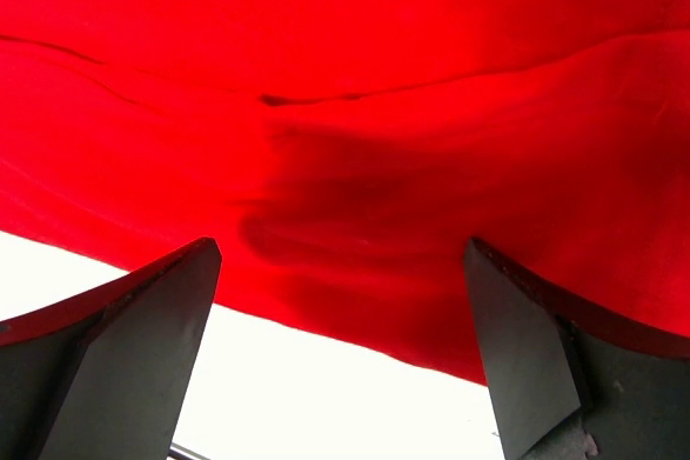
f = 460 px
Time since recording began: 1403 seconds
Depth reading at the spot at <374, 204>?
approximately 0.152 m
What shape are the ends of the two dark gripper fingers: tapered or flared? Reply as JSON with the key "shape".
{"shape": "tapered"}
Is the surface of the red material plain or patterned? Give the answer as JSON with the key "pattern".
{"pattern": "plain"}
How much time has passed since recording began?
1403 seconds have passed since recording began.
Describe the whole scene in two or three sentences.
A piece of red fabric with some creases and a shadow fills most of the view, lying over a bright white surface. Two dark gripper fingers reach in from the lower left and lower right.
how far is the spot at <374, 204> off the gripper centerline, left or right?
right 0.011 m
